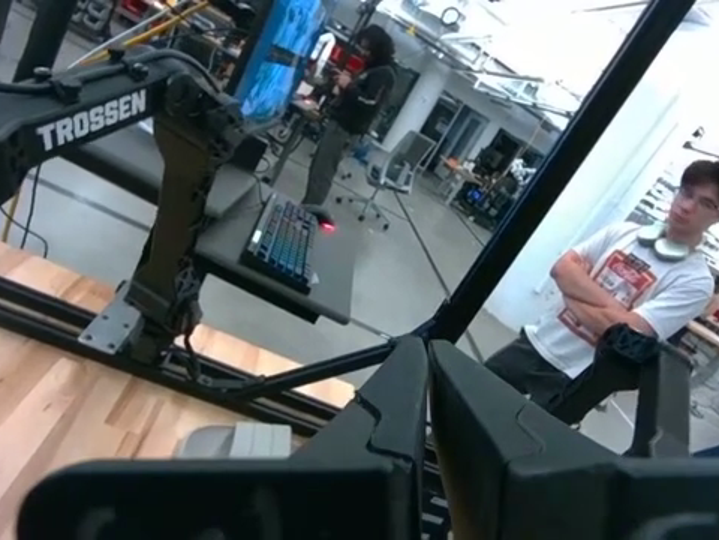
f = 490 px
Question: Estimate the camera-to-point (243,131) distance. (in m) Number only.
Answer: 0.49

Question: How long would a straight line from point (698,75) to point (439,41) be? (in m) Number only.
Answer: 2.41

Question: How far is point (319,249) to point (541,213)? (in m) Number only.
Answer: 0.70

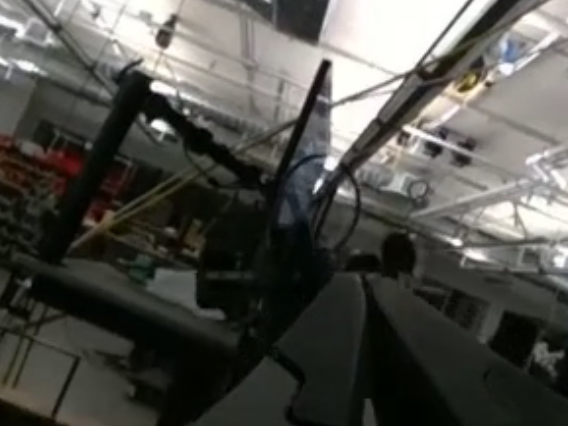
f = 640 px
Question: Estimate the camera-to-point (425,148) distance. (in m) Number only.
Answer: 4.90

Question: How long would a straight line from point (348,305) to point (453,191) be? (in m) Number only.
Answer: 4.97

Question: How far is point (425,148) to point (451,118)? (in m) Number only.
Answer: 0.30

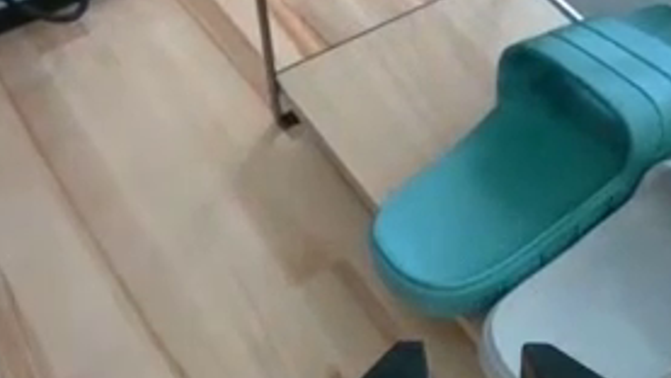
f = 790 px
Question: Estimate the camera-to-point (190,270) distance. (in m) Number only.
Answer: 0.49

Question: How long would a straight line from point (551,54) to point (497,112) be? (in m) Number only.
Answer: 0.05

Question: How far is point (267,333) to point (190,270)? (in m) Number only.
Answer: 0.07

